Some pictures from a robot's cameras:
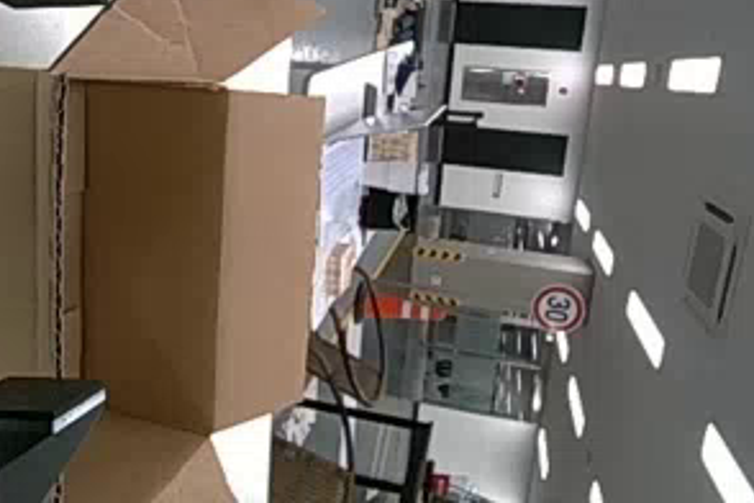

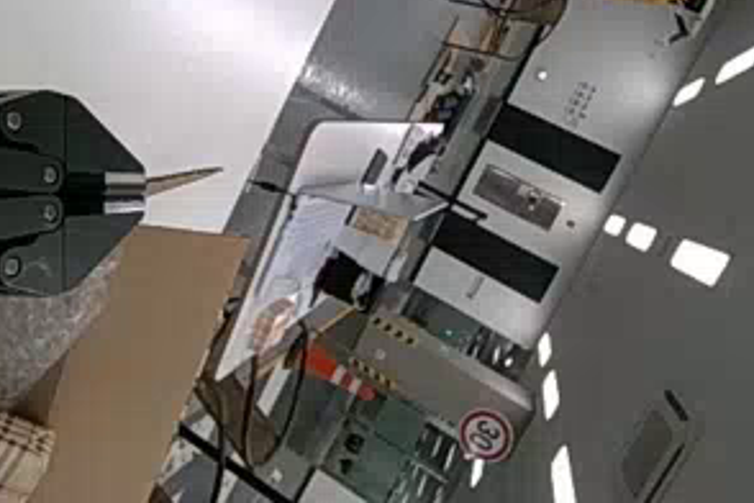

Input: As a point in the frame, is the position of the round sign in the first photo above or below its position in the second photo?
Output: Above.
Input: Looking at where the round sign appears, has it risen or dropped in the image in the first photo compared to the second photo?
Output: Risen.
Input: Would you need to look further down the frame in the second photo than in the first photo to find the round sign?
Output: Yes.
